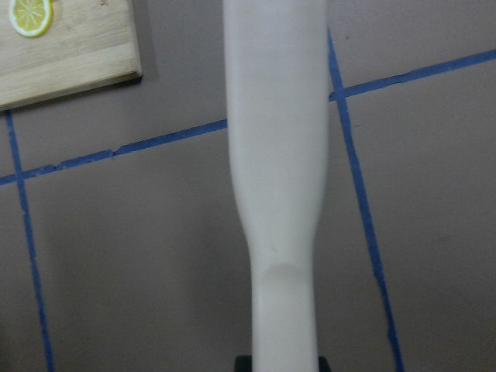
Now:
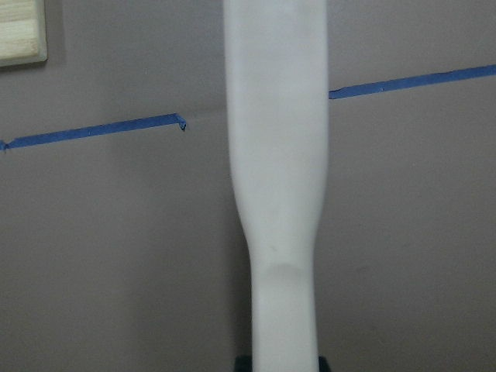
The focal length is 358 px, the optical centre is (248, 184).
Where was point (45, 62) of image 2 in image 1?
[141, 77]
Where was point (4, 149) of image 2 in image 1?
[112, 156]
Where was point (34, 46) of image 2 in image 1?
[133, 65]
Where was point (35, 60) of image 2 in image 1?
[133, 77]
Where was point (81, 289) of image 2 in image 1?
[187, 272]
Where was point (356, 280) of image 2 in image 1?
[439, 249]
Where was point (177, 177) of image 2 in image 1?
hidden
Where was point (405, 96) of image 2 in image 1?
[473, 73]
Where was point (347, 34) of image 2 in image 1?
[411, 22]
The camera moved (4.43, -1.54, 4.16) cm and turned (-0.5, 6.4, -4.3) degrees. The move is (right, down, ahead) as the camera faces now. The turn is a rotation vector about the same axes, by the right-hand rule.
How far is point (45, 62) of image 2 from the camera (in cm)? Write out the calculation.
In image 1: (141, 77)
Lens distortion: small
Corrected for the turn = (141, 77) rotated by (0.5, -6.4, 4.3) degrees = (104, 60)
Shift in x = 104 − 45 = 59 px
Pixels from centre = 104 − 248 = -144 px
Depth = (focal length × move right − pixels from centre × move ahead) / shift = (358 × 4.43 − (-144) × 4.16) / 59 = (1585.94 − (-599.04)) / 59 = 2184.98 / 59 = 37.0 cm
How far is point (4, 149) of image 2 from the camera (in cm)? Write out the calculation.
In image 1: (112, 156)
Lens distortion: small
Corrected for the turn = (112, 156) rotated by (0.5, -6.4, 4.3) degrees = (67, 139)
Shift in x = 67 − 4 = 63 px
Pixels from centre = 67 − 248 = -181 px
Depth = (focal length × move right − pixels from centre × move ahead) / shift = (358 × 4.43 − (-181) × 4.16) / 63 = (1585.94 − (-752.96)) / 63 = 2338.9 / 63 = 37.1 cm
